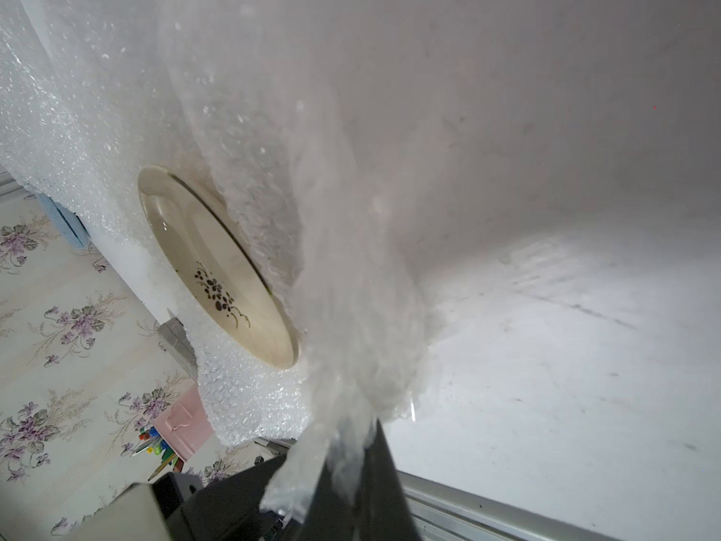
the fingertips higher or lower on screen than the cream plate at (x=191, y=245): lower
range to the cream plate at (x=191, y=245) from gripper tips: 20.6 cm
